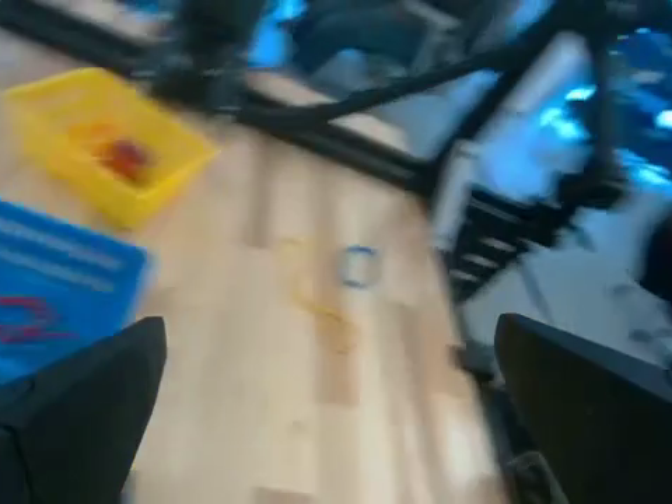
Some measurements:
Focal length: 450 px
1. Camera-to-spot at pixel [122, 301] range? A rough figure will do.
33 centimetres
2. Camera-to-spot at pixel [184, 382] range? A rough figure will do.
33 centimetres
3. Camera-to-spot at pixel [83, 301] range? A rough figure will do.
32 centimetres
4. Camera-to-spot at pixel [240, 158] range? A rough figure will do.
54 centimetres
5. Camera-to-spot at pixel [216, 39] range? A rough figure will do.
52 centimetres
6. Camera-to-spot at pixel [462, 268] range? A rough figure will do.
79 centimetres
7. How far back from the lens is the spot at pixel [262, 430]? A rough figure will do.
33 centimetres
